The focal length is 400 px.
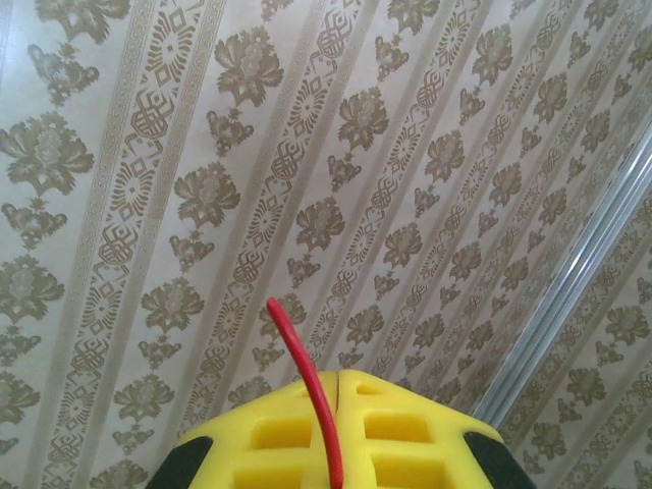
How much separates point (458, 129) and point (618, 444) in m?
0.612

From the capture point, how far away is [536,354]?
809mm

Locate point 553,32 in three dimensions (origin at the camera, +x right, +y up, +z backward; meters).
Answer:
(0.297, 0.282, -0.520)

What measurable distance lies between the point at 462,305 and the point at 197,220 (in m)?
0.474

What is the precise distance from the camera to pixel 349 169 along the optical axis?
1.562 ft

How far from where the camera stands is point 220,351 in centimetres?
50.7

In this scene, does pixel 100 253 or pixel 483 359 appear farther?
pixel 483 359

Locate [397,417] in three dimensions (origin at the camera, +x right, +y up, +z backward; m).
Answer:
(0.012, -0.031, -0.072)

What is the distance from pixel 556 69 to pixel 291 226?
0.434m

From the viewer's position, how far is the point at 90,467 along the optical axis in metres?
0.491

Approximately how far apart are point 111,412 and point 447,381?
0.580 meters

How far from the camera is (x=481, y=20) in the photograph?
46.7cm

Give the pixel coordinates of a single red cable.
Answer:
(305, 356)

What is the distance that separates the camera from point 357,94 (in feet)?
1.439

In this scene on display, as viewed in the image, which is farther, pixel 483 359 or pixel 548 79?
pixel 483 359

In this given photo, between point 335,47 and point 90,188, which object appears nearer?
point 90,188

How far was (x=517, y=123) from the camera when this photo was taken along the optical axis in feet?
1.844

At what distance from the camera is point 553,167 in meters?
0.639
